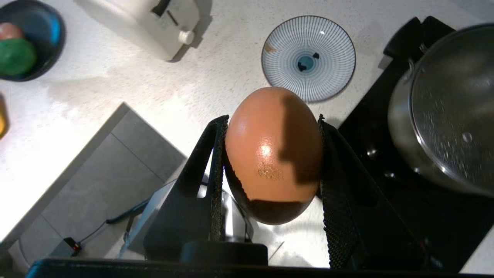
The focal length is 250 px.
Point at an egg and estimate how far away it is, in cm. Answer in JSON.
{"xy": [274, 155], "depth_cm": 8.9}
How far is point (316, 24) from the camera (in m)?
0.494
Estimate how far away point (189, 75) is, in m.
0.534
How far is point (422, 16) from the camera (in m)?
0.498
